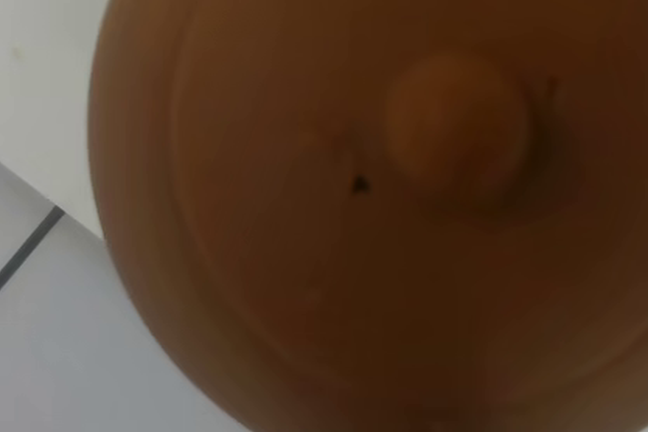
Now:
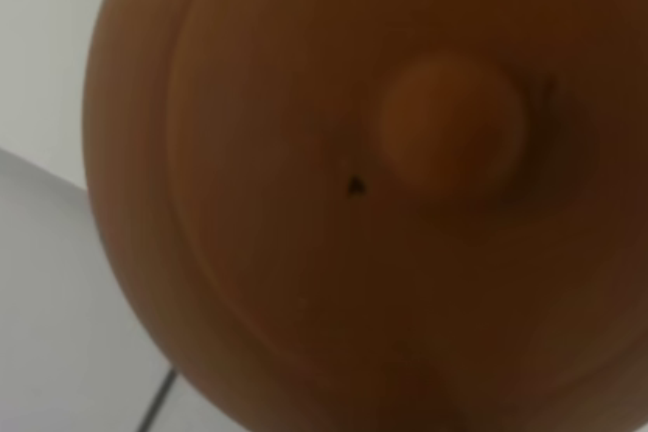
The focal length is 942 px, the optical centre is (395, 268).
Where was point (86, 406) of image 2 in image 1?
out of view
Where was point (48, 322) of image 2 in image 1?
out of view
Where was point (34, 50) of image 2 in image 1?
out of view
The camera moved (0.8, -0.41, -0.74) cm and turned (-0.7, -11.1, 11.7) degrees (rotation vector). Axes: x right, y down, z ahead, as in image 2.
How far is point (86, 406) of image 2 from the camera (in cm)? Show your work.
Same point in image 1: out of view, so can't triangulate
Depth by eye ≈ 37.0 cm
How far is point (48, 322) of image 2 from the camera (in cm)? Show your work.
Same point in image 1: out of view, so can't triangulate
Depth by eye ≈ 36.4 cm
